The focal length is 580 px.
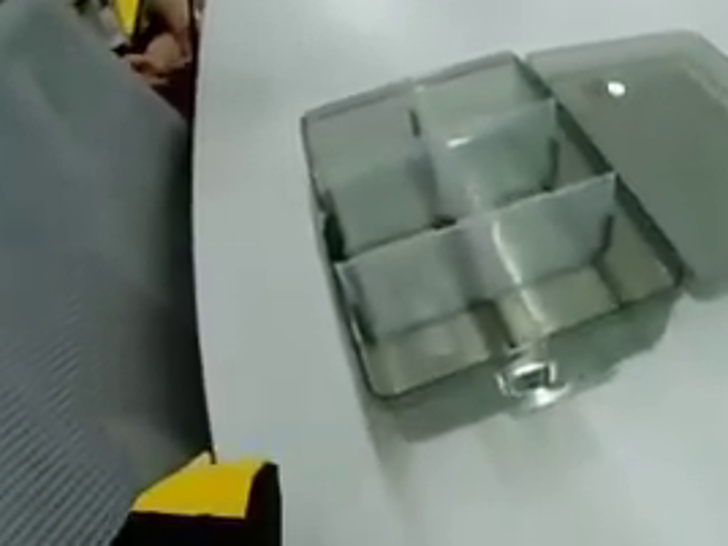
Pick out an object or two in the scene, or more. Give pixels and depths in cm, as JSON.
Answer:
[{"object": "box", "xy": [482, 234], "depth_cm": 20.8}]

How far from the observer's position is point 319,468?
0.216 metres

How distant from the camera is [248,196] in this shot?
0.320 meters

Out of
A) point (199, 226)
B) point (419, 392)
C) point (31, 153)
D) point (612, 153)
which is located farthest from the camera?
point (199, 226)

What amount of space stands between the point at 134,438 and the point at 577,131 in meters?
0.240

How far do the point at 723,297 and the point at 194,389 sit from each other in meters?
0.255

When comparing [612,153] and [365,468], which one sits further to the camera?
[612,153]

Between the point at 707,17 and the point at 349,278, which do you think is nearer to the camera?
the point at 349,278

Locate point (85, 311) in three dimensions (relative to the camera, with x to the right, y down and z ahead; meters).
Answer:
(-0.139, 0.021, 0.261)

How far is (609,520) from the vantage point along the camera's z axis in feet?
0.572

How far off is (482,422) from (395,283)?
0.062m

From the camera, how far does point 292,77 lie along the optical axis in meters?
0.387

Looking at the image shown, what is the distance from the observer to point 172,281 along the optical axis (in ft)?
1.044

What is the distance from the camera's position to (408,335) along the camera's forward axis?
0.788 ft

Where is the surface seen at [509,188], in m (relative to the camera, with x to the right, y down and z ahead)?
(0.070, -0.041, 0.269)

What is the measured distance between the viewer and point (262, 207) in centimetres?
31.2

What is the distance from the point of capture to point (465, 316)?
238mm

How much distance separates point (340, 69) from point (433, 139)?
0.172 meters
